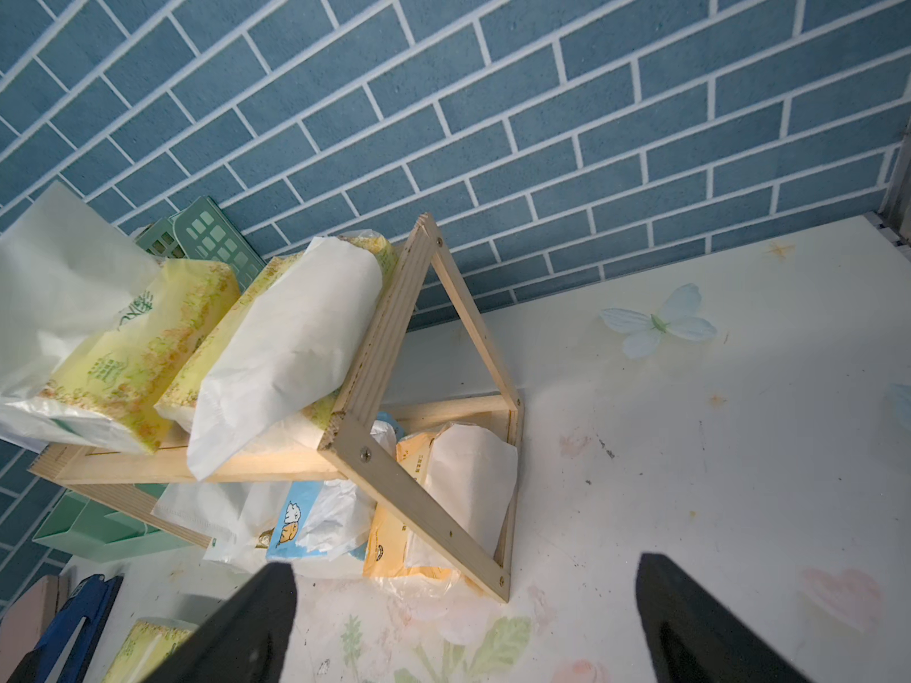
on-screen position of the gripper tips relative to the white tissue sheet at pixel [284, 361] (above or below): below
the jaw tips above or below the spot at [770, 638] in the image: above
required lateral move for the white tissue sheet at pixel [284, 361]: left
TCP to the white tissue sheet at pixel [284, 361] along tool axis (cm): 8.5
